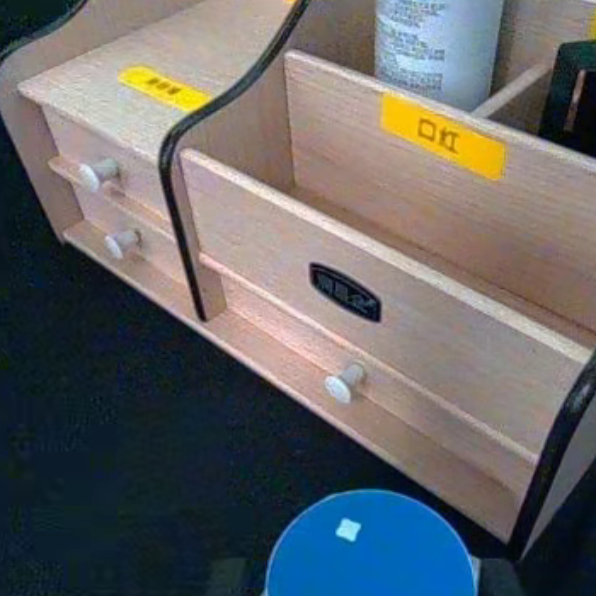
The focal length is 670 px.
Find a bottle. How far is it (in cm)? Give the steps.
Location: (440, 7)
Endpoints: (377, 35), (498, 35)
Apparent size = 498 - 377 = 121 px
Real size ≈ 4.2 cm
Distance from the camera = focal length · real size / apparent size = 670 · 4.2 / 121 = 23.3 cm
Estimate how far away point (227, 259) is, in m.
0.262
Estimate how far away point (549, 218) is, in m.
0.218
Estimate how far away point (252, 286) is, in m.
0.260
